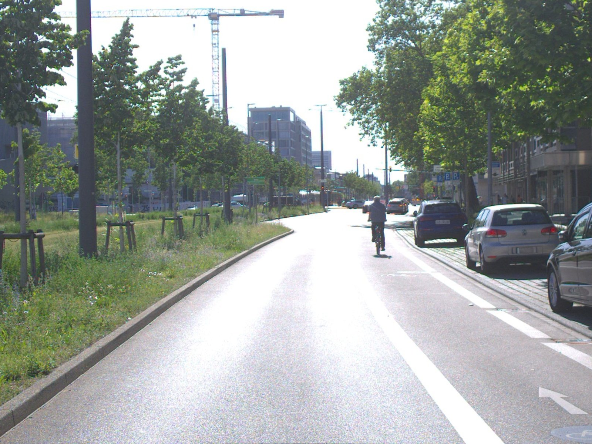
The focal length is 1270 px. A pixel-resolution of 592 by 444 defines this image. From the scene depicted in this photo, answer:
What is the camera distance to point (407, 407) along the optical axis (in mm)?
9826

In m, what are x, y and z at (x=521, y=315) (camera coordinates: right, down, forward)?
(3.25, 1.34, 18.28)

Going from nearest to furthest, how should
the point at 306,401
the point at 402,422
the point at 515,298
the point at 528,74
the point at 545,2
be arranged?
1. the point at 402,422
2. the point at 306,401
3. the point at 515,298
4. the point at 545,2
5. the point at 528,74

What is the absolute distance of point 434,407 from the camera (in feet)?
32.3

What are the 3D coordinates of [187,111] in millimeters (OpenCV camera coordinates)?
(-3520, -3525, 40894)

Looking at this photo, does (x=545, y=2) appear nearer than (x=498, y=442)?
No

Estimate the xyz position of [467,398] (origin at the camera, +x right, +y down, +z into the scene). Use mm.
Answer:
(1400, 1430, 10351)

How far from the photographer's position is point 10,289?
16756 mm

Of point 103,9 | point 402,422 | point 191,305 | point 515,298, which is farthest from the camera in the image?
point 103,9

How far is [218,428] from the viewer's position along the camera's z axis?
8.78 m

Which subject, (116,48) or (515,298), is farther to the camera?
(116,48)

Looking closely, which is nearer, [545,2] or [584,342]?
[584,342]

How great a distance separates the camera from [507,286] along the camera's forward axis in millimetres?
23908

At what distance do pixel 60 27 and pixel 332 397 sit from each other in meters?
10.1

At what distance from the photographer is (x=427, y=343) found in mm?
14498

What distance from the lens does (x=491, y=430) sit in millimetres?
8756

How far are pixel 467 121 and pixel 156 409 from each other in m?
42.3

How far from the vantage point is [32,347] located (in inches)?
472

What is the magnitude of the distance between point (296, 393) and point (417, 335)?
5.11 m

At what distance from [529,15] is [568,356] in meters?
16.4

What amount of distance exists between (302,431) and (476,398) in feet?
7.33

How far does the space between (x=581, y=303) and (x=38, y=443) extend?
1178 cm

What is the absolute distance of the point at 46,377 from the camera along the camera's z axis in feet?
34.7
